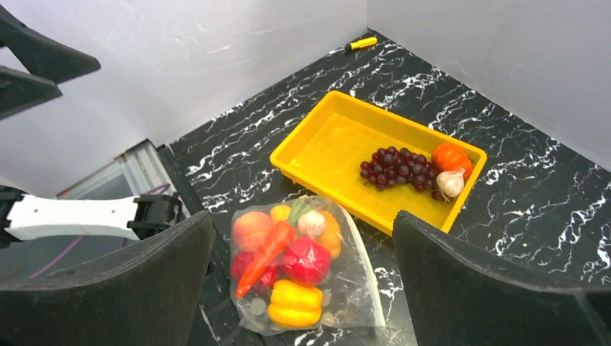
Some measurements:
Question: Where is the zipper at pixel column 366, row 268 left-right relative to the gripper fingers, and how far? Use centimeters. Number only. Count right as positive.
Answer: 10.2

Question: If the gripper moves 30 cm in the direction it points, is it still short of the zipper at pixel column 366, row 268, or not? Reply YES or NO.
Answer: NO.

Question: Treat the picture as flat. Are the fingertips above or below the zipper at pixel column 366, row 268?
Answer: Above.

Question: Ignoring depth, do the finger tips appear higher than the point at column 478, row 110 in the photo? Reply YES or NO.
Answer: NO.

